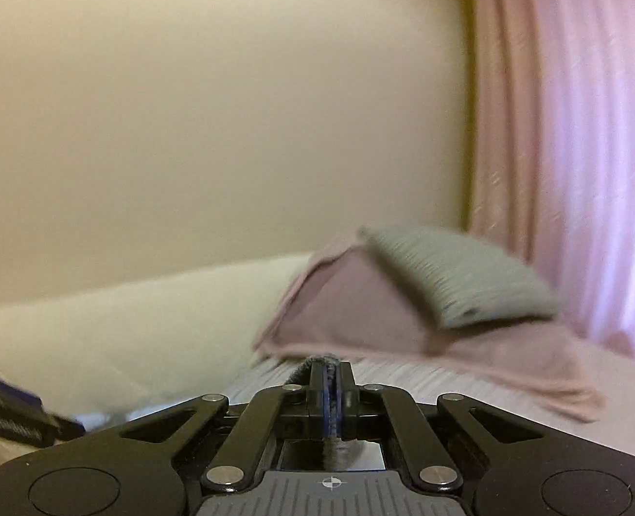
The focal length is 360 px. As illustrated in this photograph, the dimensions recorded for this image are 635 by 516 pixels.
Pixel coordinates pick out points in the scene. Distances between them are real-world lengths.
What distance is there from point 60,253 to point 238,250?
45.7 centimetres

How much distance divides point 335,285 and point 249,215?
298 millimetres

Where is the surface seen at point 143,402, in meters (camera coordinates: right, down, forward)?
(-0.350, 0.280, 0.617)

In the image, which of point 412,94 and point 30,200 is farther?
point 412,94

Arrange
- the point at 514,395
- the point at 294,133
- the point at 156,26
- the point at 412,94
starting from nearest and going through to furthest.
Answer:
the point at 514,395, the point at 156,26, the point at 294,133, the point at 412,94

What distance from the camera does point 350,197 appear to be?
1.185 metres

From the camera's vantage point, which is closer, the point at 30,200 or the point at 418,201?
the point at 30,200

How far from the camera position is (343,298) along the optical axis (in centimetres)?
82.0

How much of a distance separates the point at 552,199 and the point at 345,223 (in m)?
1.021

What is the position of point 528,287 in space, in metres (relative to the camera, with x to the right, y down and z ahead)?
(0.471, 0.060, 0.707)

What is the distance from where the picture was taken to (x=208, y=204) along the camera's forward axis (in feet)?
2.843

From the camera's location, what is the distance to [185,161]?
819 mm

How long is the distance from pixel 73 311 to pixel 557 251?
1.782 m

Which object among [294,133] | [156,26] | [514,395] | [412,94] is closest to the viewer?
[514,395]

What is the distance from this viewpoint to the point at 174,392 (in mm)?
662

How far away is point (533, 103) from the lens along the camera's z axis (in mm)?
1399

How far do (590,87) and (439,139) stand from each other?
2.627 ft

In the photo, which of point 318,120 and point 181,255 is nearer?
point 181,255

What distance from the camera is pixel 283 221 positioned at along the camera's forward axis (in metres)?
1.014

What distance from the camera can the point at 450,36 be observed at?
1517mm

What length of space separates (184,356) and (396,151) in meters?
1.049

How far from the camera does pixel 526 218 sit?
151.7cm

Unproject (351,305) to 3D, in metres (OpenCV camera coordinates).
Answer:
(0.076, 0.106, 0.797)
